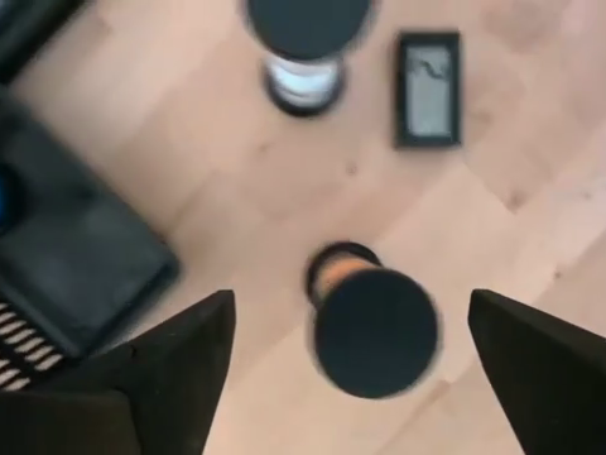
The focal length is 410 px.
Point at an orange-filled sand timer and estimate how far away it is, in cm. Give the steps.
Position in the image: (373, 321)
Opposite edges: (313, 327), (437, 310)
Apparent size = sqrt((437 - 313)^2 + (327 - 310)^2) = 125 px
True size: about 4.2 cm
Distance = focal length * true size / apparent size = 410 * 4.2 / 125 = 13.8 cm
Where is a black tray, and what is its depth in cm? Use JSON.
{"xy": [56, 273], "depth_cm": 23.2}
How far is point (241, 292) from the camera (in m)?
0.236
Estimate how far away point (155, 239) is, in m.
0.230
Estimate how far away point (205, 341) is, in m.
0.084
